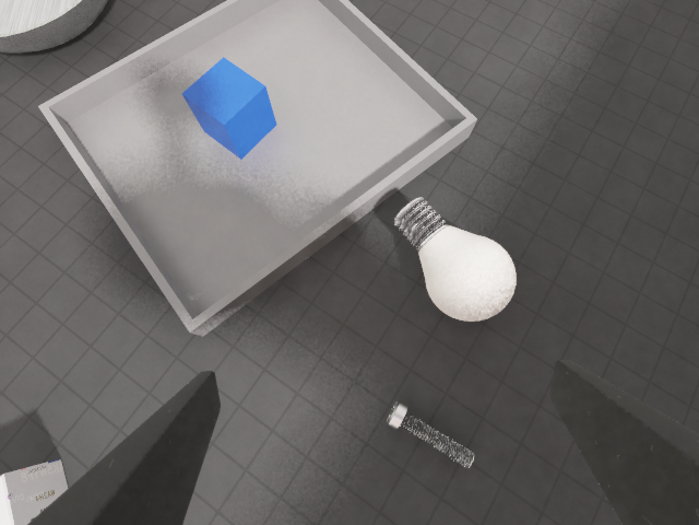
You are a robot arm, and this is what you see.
does the tray at (286,178) sit closer to the lens than the bulb at (458,265) does
[A] No
[B] Yes
Answer:
[A] No
Of the bolt at (429,434) and point (573,63), which one is farther from the camera?
[A] the bolt at (429,434)
[B] point (573,63)
Answer:
[B] point (573,63)
Compute the depth of the block at (232,107) in camera coordinates.
[A] 9.7 inches
[B] 91.4 inches
[C] 43.2 inches
[D] 20.4 inches
Answer:
[A] 9.7 inches
Which has the larger distance to the camera, point (120,208) or point (24,93)?
[A] point (24,93)
[B] point (120,208)
Answer:
[A] point (24,93)
20 inches — is point (307,160) closer than that to the camera?
[A] Yes
[B] No
Answer:
[A] Yes
is point (510,27) behind point (433,322) depth-wise
[A] No
[B] Yes
Answer:
[B] Yes
Quick one: depth of point (298,153)?
[A] 1.1 inches
[B] 11.1 inches
[C] 2.4 inches
[D] 5.2 inches
Answer:
[B] 11.1 inches
Please determine how far apart the block at (232,107) and the bolt at (429,434) are.
[A] 9.4 inches
[B] 6.1 inches
[C] 3.9 inches
Answer:
[A] 9.4 inches
